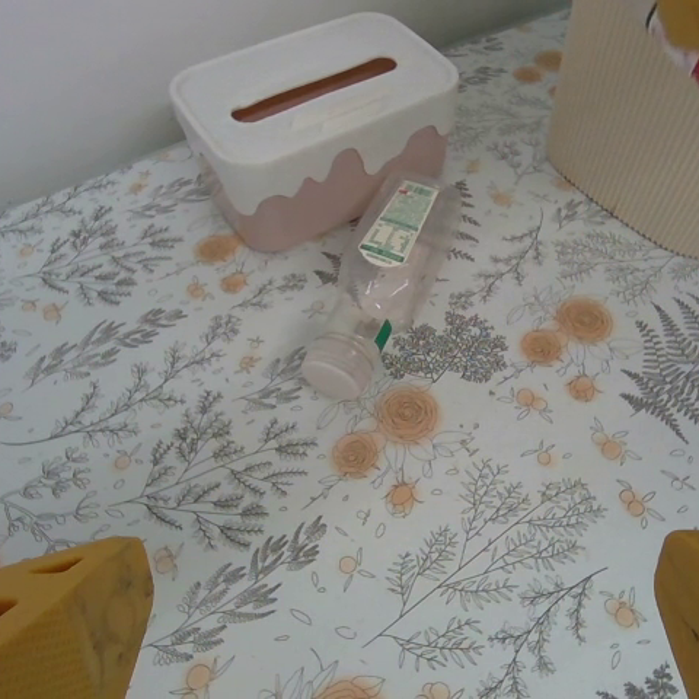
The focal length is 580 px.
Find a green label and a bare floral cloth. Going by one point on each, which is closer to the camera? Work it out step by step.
Green label: pixel (386, 246), depth ≈ 36.2 cm
Bare floral cloth: pixel (447, 535), depth ≈ 32.4 cm
Compare the depths: 32.4 < 36.2
Answer: bare floral cloth
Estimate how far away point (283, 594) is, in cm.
30.5
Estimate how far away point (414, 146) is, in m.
0.421
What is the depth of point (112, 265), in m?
0.426
